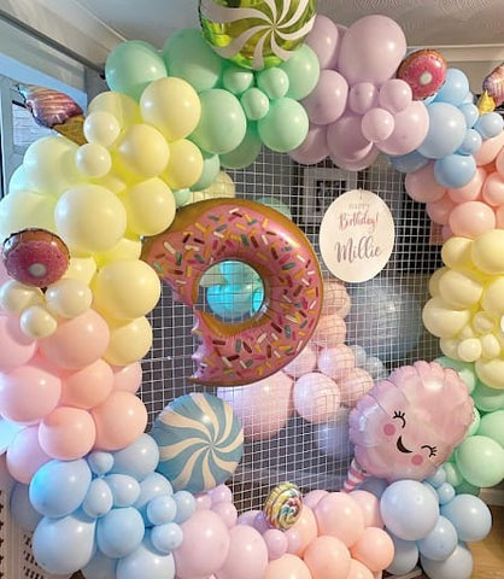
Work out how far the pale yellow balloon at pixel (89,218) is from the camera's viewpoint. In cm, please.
348 cm
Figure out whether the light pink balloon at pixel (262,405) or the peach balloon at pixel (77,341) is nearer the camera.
the peach balloon
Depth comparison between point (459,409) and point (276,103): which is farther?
point (459,409)
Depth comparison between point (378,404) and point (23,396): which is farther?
point (378,404)
